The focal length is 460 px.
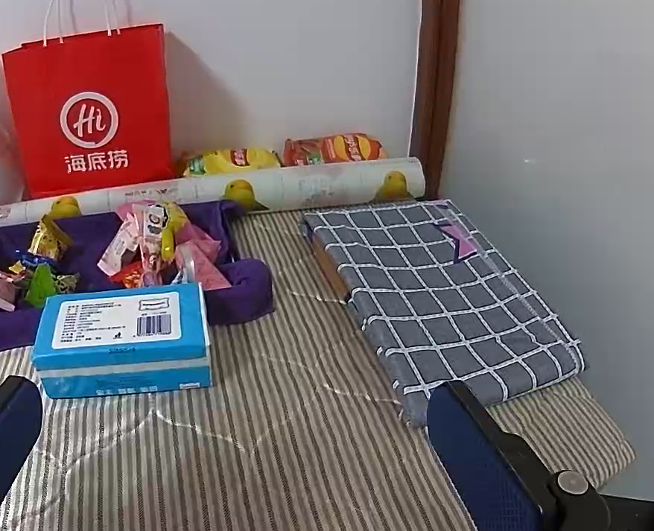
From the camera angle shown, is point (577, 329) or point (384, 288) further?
point (577, 329)

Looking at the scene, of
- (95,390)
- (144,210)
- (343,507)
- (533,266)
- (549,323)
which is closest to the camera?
(343,507)

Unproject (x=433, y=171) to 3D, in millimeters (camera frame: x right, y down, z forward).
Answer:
(214, -181, 882)

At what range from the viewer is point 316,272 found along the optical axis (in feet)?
1.85

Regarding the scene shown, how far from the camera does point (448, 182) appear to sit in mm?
866

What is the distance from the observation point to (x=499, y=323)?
0.47 m

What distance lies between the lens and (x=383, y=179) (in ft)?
2.31

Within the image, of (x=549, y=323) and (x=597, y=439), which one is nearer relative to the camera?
(x=597, y=439)

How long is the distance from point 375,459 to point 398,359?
9.3 centimetres

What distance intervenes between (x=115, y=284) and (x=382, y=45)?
1.992 feet

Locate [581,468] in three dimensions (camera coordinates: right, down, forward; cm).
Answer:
(24.3, 18.3, 34.7)

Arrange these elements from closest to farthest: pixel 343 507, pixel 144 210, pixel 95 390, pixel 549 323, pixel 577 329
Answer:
pixel 343 507
pixel 95 390
pixel 549 323
pixel 144 210
pixel 577 329

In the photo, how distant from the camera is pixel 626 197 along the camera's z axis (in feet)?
1.55

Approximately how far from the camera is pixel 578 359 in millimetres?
435

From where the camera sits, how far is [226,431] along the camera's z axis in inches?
14.13

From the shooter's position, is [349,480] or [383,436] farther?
[383,436]

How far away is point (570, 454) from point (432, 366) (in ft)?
0.55

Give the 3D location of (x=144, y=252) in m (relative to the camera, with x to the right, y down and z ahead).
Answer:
(-0.191, -0.013, 0.455)

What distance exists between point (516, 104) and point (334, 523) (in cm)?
61.5

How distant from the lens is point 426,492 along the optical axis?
330 millimetres

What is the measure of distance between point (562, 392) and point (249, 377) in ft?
1.06

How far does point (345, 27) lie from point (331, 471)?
2.243ft

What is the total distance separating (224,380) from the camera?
1.341 ft
